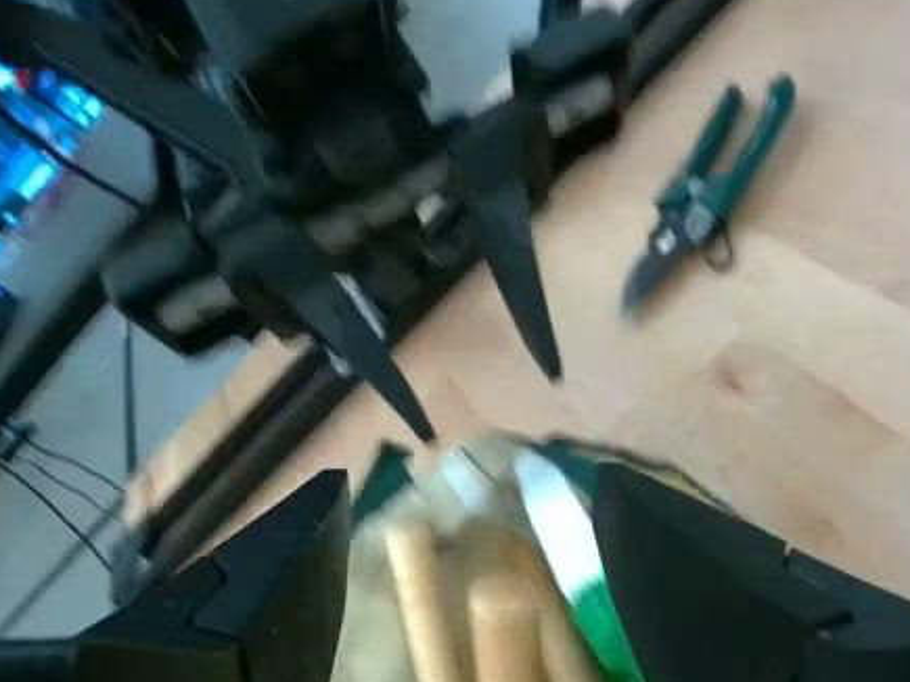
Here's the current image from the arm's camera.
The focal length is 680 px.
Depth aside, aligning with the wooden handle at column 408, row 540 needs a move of 0.008 metres left and 0.088 metres down.
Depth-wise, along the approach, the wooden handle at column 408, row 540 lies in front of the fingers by 0.115 metres.
